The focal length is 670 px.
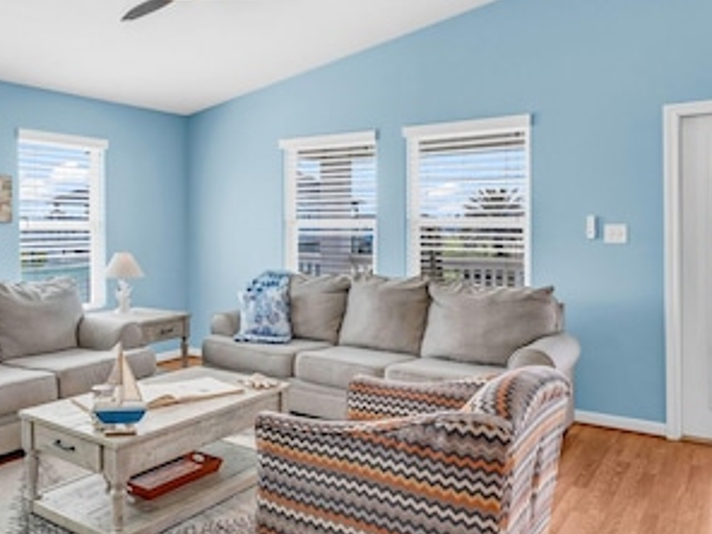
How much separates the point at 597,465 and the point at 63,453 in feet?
9.42

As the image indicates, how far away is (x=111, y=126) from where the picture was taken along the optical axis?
218 inches

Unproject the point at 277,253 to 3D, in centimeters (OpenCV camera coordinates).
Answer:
(-73, -13, 598)

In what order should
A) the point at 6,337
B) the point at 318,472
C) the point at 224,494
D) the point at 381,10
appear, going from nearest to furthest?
the point at 318,472
the point at 224,494
the point at 6,337
the point at 381,10

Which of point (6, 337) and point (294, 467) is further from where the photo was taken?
point (6, 337)

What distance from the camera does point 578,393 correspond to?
4.93 m

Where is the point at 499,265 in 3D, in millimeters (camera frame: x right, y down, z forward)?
(952, -27, 5185)

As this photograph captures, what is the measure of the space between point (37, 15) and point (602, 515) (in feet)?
12.9

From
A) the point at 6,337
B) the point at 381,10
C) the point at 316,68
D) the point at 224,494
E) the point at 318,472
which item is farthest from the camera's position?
the point at 316,68

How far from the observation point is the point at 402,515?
7.18ft

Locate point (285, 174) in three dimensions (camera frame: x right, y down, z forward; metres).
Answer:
(-0.65, -0.82, 5.88)

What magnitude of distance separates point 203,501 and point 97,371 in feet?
4.44

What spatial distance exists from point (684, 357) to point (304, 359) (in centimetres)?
225

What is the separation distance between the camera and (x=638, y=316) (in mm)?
4743

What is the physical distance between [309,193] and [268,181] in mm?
406

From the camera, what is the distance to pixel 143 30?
419 cm

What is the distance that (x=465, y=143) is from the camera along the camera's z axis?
5.20 metres

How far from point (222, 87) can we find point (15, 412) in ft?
11.2

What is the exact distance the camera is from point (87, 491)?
2958 millimetres

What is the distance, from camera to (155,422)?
2.78 m

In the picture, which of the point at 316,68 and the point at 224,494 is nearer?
the point at 224,494

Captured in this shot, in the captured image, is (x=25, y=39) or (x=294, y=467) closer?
(x=294, y=467)

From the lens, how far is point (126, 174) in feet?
18.8
